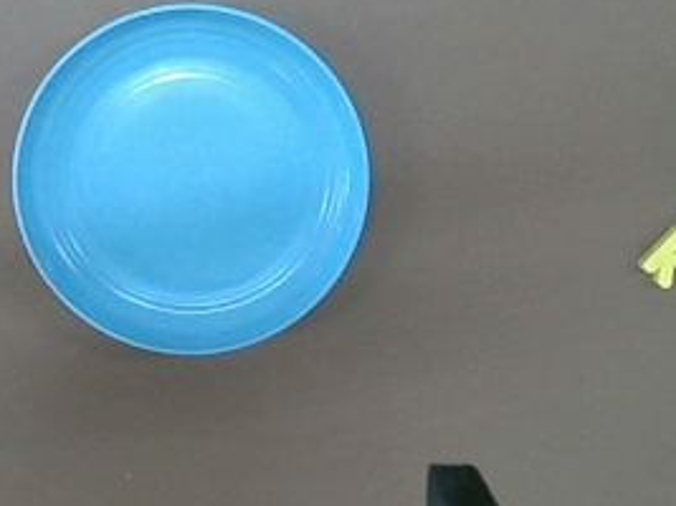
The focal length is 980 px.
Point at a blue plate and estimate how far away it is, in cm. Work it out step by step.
Pixel: (191, 158)
Opposite edges: (13, 179), (368, 179)
Apparent span = 368 - 13 = 355 px
Actual span: about 19.7 cm
Distance from the camera = focal length * actual span / apparent span = 980 * 19.7 / 355 = 54.4 cm
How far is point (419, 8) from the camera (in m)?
0.560
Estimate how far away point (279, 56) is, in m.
0.546
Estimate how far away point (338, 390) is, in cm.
58.2
